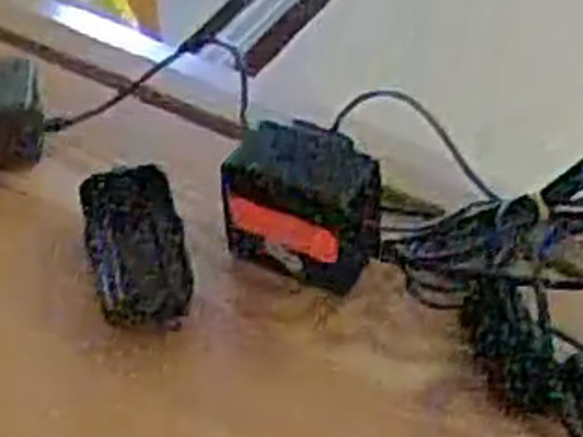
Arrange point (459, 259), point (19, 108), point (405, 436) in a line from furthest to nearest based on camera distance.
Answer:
point (19, 108) > point (459, 259) > point (405, 436)

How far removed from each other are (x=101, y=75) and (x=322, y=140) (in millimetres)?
219

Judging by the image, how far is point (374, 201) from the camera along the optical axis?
66.1 cm

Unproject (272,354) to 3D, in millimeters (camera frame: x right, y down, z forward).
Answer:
(-11, 74, 649)

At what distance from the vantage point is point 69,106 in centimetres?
76.0

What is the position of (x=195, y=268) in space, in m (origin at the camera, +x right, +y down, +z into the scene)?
(-0.054, 0.028, 0.677)

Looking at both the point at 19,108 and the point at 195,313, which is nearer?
the point at 195,313

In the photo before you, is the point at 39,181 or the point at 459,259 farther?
the point at 39,181

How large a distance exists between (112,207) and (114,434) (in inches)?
5.53

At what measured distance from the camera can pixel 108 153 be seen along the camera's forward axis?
2.509 ft

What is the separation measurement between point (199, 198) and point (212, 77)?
0.367 feet

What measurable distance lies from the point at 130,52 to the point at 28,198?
0.160 meters

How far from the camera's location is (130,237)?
687 millimetres

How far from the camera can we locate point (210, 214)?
2.557 feet

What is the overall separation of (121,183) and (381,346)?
18.5 centimetres

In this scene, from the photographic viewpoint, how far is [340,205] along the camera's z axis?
2.161 feet

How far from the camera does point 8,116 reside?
0.758 metres

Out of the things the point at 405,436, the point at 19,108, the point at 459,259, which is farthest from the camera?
the point at 19,108

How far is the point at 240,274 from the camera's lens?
26.55 inches

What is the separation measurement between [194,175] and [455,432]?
0.843ft

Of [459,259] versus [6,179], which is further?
[6,179]

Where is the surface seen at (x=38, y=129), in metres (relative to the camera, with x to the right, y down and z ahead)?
(-0.162, -0.057, 0.762)

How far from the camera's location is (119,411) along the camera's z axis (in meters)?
0.625
